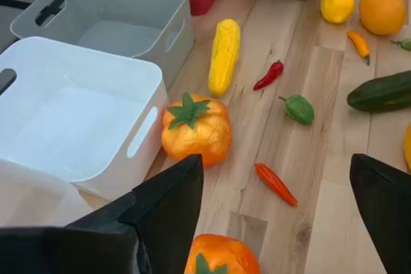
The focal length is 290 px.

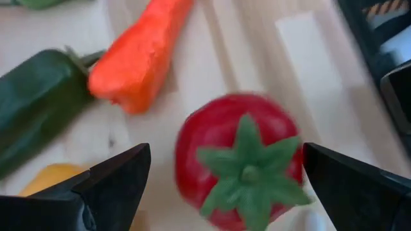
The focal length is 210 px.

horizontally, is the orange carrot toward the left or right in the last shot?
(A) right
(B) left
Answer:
(B) left
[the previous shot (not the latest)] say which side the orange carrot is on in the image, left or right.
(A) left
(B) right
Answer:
(B) right
